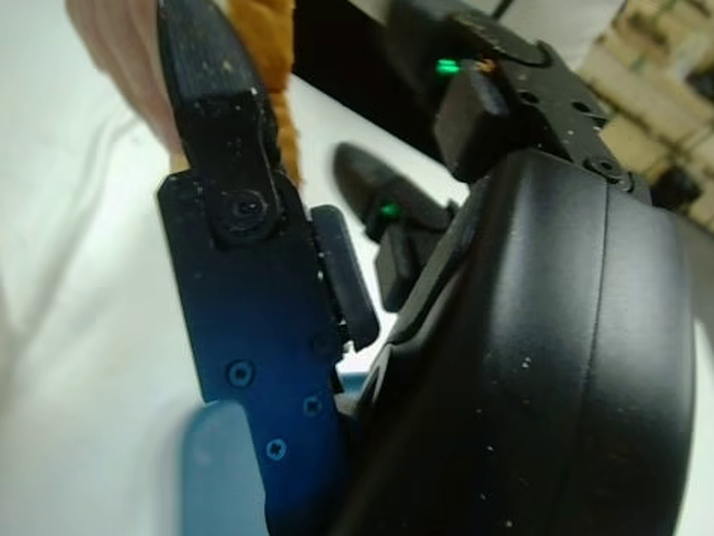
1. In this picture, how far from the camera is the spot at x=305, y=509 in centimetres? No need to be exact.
Approx. 7 cm
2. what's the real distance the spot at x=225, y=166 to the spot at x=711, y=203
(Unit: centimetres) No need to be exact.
Approx. 360 cm
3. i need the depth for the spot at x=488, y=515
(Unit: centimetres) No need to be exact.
Approx. 6 cm
